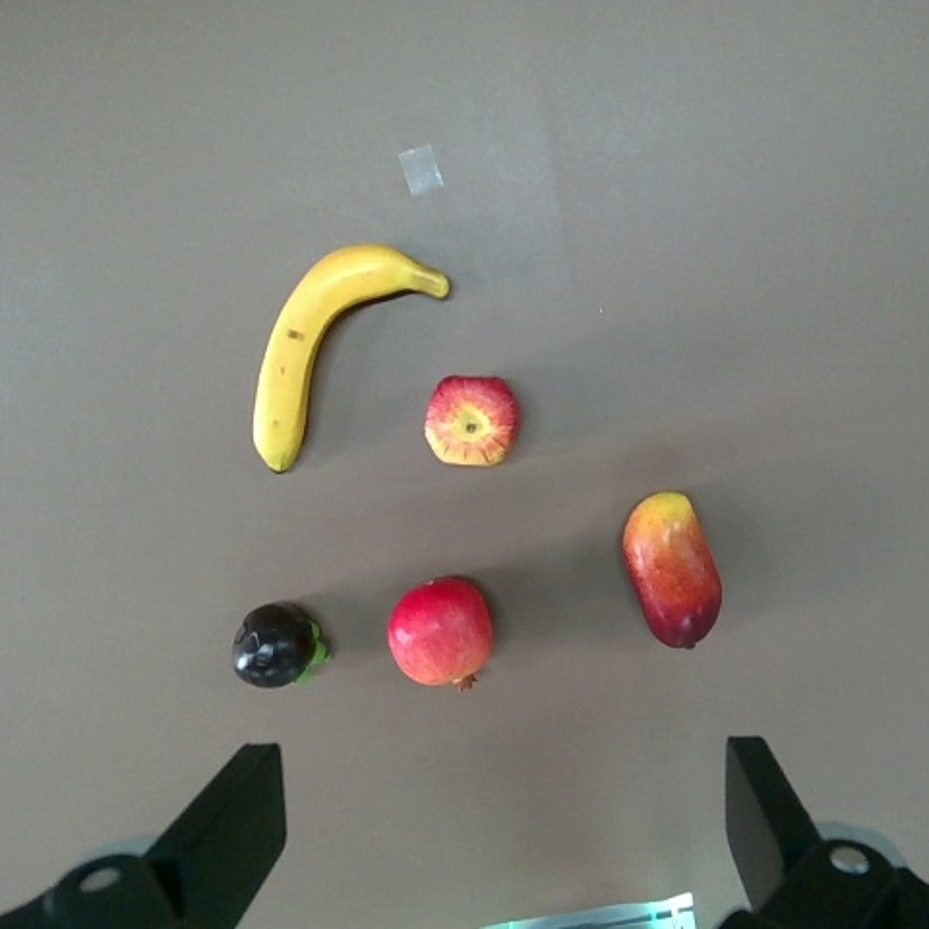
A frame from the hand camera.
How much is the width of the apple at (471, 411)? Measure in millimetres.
63 millimetres
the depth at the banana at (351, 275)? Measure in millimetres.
513 millimetres
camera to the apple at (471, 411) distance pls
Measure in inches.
20.1 inches
